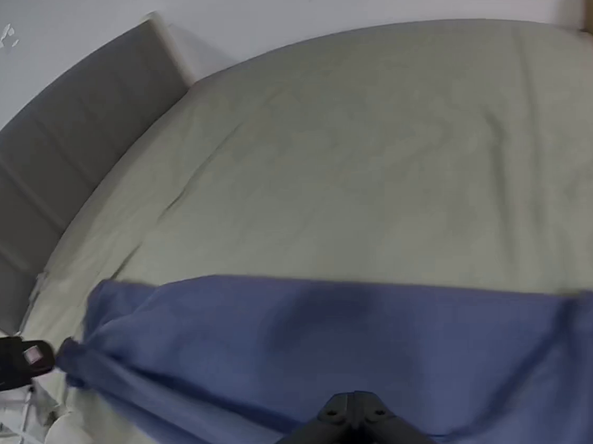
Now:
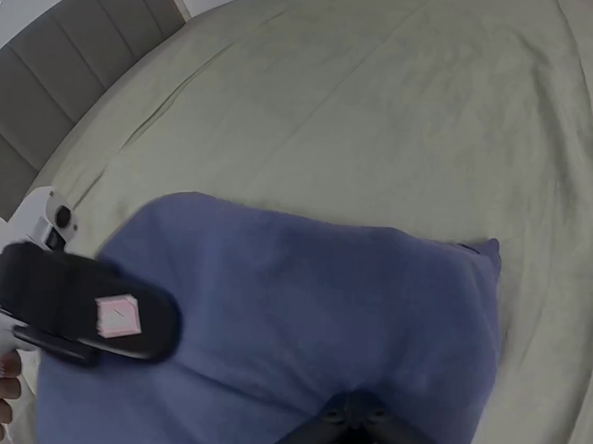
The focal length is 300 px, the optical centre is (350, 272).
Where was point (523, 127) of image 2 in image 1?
[481, 206]
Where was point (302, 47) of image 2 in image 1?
[303, 133]
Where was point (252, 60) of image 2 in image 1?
[261, 145]
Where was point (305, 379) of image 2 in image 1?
hidden
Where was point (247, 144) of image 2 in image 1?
[269, 231]
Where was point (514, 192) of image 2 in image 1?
[469, 265]
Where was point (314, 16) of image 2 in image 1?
[310, 95]
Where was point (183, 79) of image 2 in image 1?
[200, 158]
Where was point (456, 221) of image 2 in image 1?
[425, 292]
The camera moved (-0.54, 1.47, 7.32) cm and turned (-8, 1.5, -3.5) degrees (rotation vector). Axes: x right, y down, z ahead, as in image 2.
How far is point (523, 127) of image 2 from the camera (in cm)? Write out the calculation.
Match in image 1: (481, 206)
Lens distortion: too large to triangulate
Depth: about 17.6 cm
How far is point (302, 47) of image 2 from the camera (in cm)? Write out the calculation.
Match in image 1: (303, 133)
Lens distortion: too large to triangulate
Depth: about 29.8 cm
